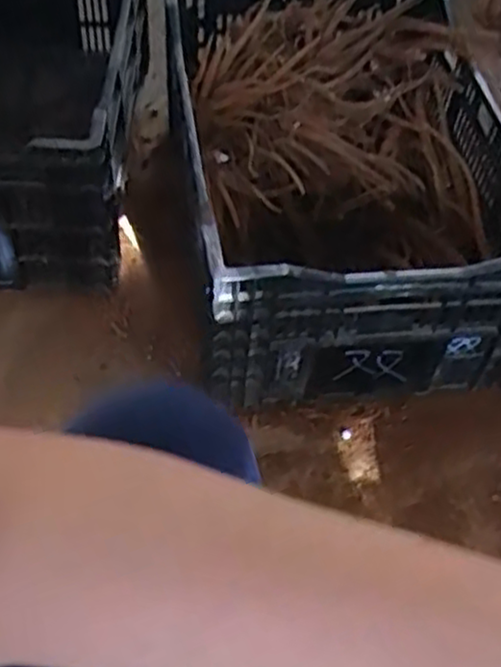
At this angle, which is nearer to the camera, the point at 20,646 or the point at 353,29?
the point at 20,646

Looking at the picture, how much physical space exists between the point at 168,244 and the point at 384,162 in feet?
0.987

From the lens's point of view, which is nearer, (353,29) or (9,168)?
(9,168)

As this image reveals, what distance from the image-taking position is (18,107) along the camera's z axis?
1310mm

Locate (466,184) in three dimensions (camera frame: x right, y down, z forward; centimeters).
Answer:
(28.0, -19.0, 101.1)

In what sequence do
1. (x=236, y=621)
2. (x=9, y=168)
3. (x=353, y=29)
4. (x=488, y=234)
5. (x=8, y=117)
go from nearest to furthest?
(x=236, y=621) → (x=9, y=168) → (x=488, y=234) → (x=353, y=29) → (x=8, y=117)

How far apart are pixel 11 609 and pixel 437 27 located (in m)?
1.022

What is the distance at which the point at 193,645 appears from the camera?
0.710 feet

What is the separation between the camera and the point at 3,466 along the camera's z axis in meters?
0.249

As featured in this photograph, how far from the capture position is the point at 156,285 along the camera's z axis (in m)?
1.000

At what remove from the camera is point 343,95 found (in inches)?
41.88

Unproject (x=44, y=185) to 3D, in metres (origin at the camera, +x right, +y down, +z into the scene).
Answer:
(-0.235, -0.166, 0.867)

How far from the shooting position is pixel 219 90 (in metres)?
0.984

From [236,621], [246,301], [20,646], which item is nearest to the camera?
[236,621]

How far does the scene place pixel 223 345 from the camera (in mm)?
811

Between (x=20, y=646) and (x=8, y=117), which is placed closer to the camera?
(x=20, y=646)

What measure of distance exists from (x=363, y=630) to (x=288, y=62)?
0.926m

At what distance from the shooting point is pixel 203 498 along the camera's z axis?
231 millimetres

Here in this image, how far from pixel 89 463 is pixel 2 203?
0.717 m

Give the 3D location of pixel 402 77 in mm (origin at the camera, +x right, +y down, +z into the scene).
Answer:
(207, -346, 1082)

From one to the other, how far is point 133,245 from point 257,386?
35.3 cm

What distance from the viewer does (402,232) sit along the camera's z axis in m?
1.021

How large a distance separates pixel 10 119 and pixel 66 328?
0.498 meters
